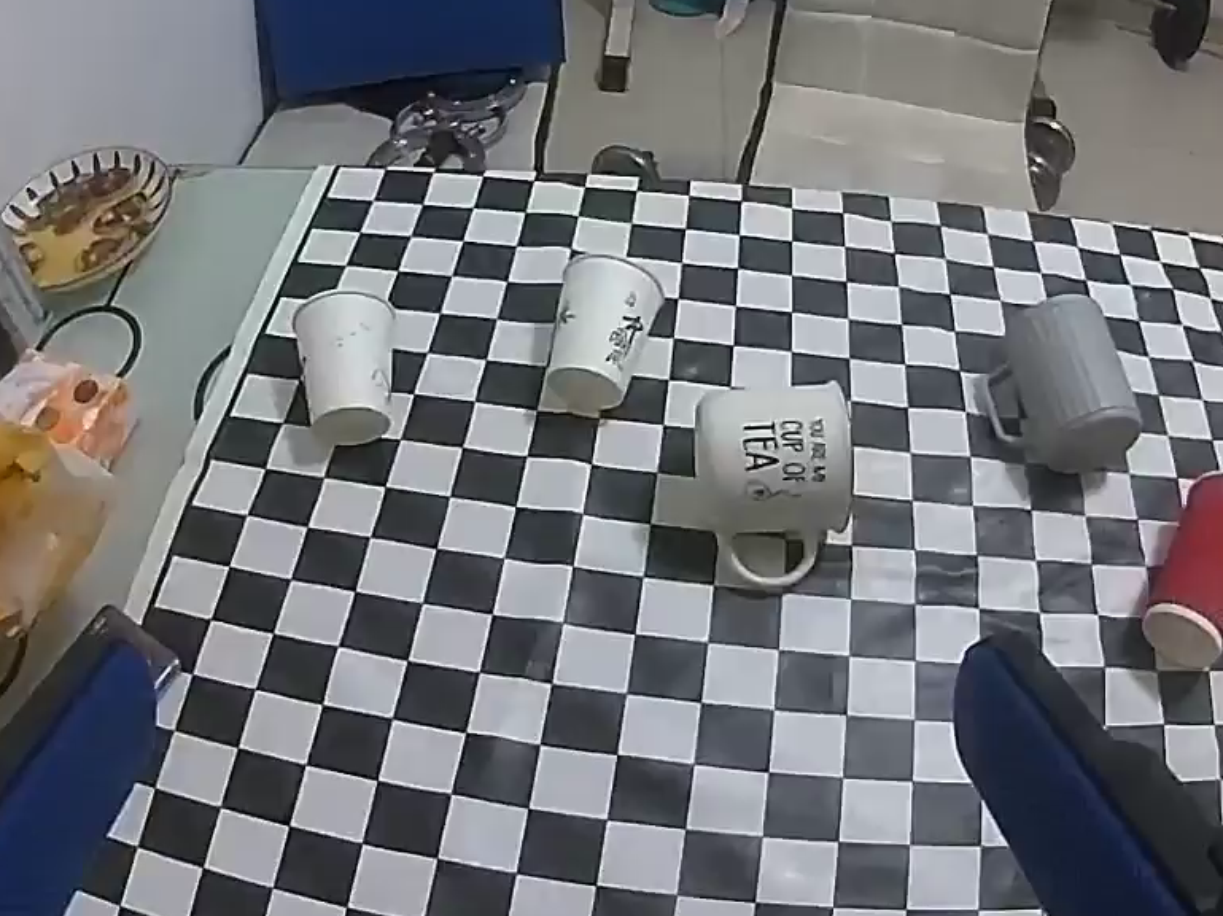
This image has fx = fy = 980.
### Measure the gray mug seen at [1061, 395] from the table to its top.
81 mm.

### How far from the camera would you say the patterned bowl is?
809 mm.

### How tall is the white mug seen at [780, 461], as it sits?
95 mm.

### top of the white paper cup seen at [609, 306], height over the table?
67 mm.

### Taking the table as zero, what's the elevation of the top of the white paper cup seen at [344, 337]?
60 mm.

